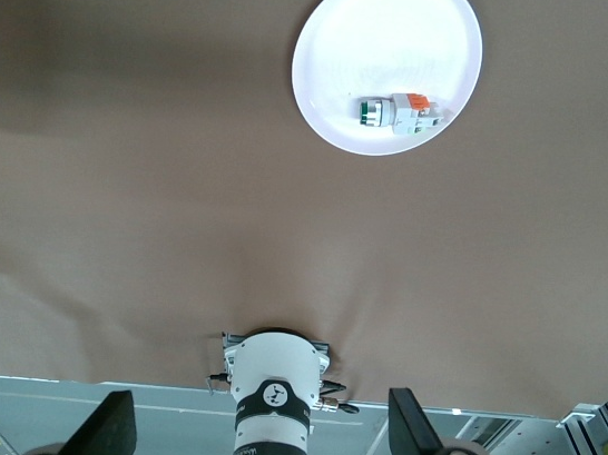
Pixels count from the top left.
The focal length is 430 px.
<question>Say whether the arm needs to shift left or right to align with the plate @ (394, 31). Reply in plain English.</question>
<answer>Going by the photo, right.</answer>
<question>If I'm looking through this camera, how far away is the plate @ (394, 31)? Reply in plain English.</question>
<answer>About 41.3 centimetres.</answer>
